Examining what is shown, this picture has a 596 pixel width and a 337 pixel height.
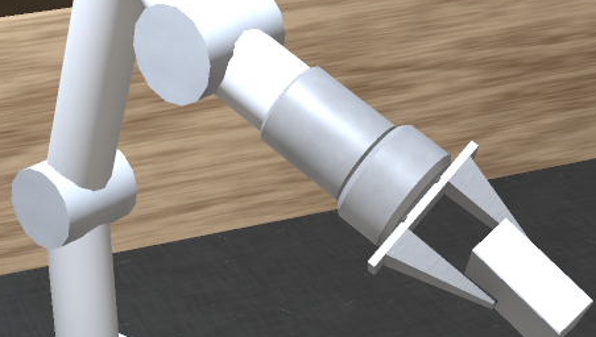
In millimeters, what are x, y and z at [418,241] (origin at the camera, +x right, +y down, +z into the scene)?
(77, 47, 942)

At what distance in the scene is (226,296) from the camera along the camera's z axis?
1442 mm

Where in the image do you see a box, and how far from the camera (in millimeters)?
[526,287], 907 millimeters

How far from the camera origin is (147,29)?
984 millimetres

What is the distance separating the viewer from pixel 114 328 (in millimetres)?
1257

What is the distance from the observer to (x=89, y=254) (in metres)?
1.211

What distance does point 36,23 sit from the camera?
5.497ft

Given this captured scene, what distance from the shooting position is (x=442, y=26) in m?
1.890

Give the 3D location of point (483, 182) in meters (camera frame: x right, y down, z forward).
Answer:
(0.119, 0.009, 0.953)

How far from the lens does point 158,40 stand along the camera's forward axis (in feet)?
3.214

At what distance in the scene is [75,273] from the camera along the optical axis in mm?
1215
